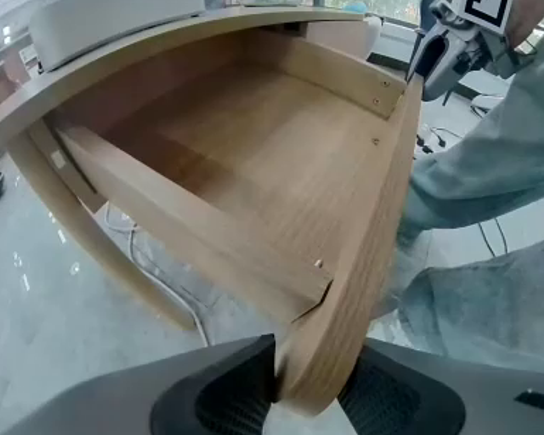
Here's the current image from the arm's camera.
Q: Under 100 inches from the camera, pixel (471, 95)?
a. Yes
b. No
A: a
Q: What distance is pixel (166, 201) from the camera at?
a. 2.2 inches
b. 4.4 inches
A: b
Q: Report the depth value at pixel (218, 300).
a. 37.9 inches
b. 78.2 inches
c. 8.9 inches
d. 18.4 inches
A: d
Q: Find which of pixel (239, 156) and pixel (154, 197) lies farther from the camera.
a. pixel (239, 156)
b. pixel (154, 197)
A: a
Q: Which of these is closer to the viewer: pixel (262, 144) or pixel (167, 349)?
a. pixel (262, 144)
b. pixel (167, 349)
A: a
Q: Quick check: how far is pixel (166, 201) from pixel (167, 349)?
a. 29.4 inches
b. 17.7 inches
A: b
Q: Based on this photo, what's the distance between pixel (239, 156) and pixel (218, 300)?
a. 14.3 inches
b. 8.3 inches
A: a
